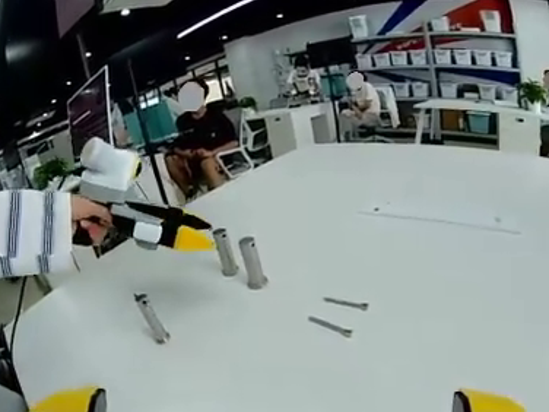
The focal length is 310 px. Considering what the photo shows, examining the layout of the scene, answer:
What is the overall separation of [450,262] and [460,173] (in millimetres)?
414

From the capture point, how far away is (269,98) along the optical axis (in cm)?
569.2

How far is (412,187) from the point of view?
0.617m

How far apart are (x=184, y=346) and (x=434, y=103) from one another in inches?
132.00

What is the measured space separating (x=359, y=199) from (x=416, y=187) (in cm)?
13.7

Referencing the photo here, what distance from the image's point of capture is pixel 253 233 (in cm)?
54.4

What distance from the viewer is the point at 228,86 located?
5711 millimetres

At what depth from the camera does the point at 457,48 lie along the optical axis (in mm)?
3801

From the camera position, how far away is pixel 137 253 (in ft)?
1.862

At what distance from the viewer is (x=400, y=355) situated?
0.237 metres

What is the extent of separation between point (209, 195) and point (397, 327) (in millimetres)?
653

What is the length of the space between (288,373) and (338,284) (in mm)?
141

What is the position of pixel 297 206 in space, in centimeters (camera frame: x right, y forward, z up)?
(4.6, 62.5, -0.1)

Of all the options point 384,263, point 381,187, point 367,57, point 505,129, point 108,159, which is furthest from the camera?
point 367,57

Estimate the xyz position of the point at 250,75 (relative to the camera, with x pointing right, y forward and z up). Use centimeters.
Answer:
(-44.1, 562.5, 256.3)

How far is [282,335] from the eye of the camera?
295 millimetres

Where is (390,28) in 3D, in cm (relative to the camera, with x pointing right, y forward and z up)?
(200.0, 449.3, 318.5)

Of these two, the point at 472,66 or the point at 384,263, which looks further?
the point at 472,66

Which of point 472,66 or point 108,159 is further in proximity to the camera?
point 472,66

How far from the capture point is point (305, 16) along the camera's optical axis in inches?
196.90

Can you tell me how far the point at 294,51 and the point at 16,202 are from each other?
589.9 centimetres

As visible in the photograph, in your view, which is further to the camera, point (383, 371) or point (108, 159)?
point (108, 159)

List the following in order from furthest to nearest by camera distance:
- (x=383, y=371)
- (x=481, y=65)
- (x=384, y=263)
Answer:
(x=481, y=65), (x=384, y=263), (x=383, y=371)
